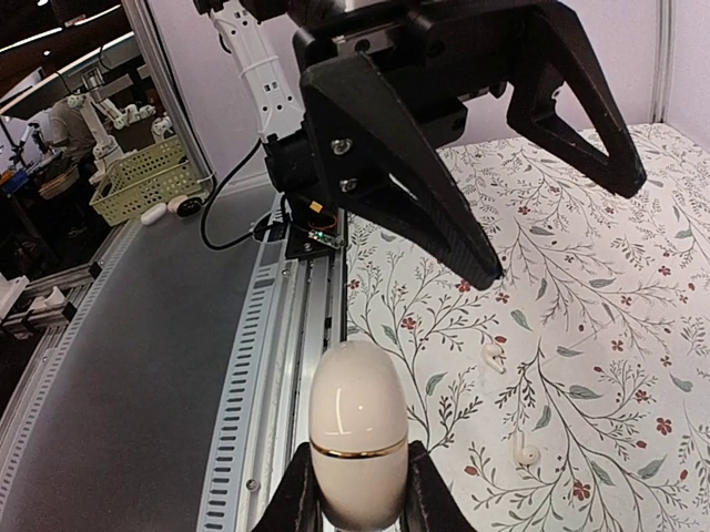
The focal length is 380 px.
When the point at (422, 229) and the point at (608, 351) are compared by distance to the camera, the closer is the point at (422, 229).
Comparing how far the point at (566, 360) and the point at (166, 290) are from the camera, the nearer is the point at (566, 360).
Of the point at (114, 244) and the point at (91, 229), the camera is farther from the point at (91, 229).
Seen from the camera, the point at (525, 27) lies at a depth of 12.0 centimetres.
